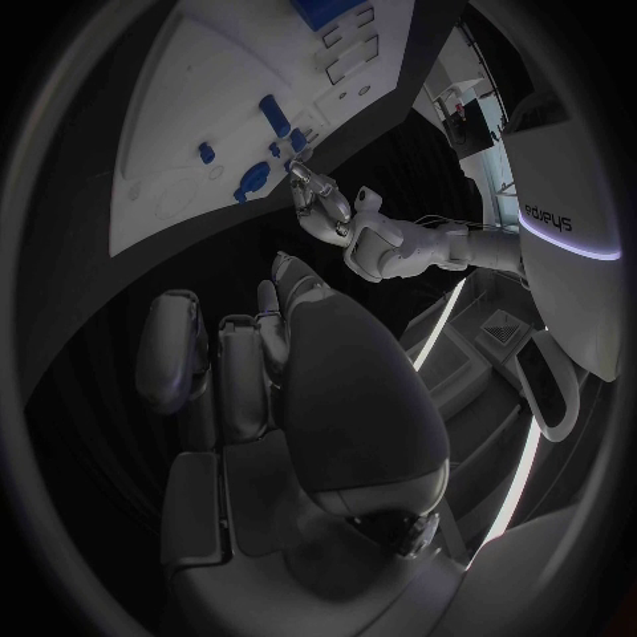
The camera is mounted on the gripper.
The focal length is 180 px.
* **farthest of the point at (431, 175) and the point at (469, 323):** the point at (469, 323)
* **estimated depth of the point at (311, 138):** 278 millimeters
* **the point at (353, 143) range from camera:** 483 millimeters
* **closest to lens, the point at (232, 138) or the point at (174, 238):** the point at (232, 138)
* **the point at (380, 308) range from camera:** 1168 millimeters
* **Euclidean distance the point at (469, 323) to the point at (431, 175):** 2098 millimeters
